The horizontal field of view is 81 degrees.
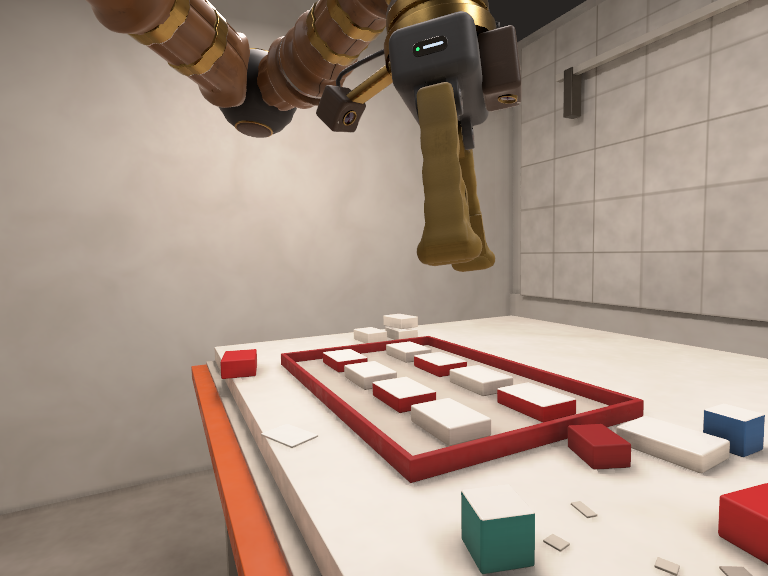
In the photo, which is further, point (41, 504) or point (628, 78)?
point (628, 78)

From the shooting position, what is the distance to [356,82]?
8.878 feet

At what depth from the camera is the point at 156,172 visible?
7.424 feet

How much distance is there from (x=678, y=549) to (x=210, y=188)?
2.411 m

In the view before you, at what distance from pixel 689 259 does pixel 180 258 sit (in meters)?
2.553

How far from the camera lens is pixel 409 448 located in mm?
737

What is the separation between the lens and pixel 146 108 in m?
2.226

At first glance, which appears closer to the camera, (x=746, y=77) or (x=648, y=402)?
(x=648, y=402)

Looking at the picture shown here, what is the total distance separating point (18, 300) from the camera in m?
2.048

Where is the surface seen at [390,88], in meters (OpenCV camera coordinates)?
(0.041, -1.258, 2.808)

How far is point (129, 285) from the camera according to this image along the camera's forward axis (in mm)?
2242

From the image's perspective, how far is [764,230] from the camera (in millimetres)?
1881

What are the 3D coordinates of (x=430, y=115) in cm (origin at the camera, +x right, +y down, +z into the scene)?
(2.4, -9.0, 23.2)

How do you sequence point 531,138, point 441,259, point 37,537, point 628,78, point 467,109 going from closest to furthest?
point 441,259 < point 467,109 < point 37,537 < point 628,78 < point 531,138

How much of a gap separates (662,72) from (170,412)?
306.4cm

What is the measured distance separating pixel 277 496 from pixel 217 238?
195.4 cm

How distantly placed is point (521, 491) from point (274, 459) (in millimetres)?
393

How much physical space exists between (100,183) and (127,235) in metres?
0.270

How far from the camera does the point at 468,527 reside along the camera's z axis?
1.588ft

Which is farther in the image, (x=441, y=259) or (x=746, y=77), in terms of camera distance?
(x=746, y=77)

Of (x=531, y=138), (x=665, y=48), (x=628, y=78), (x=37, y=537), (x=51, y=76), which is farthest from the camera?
(x=531, y=138)

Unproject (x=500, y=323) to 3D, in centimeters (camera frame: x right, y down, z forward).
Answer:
(52.1, 15.9, 199.3)

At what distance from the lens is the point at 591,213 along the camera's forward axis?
2.632 meters
